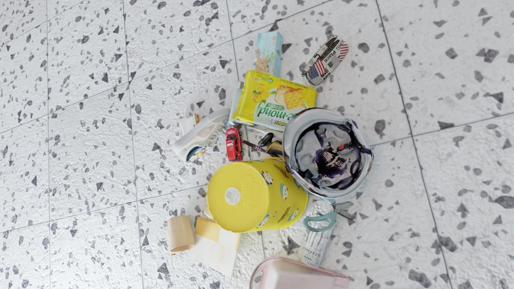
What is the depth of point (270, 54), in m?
1.208
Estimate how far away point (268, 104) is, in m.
1.098
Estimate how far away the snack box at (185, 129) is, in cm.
133.6
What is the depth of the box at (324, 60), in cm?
114.4
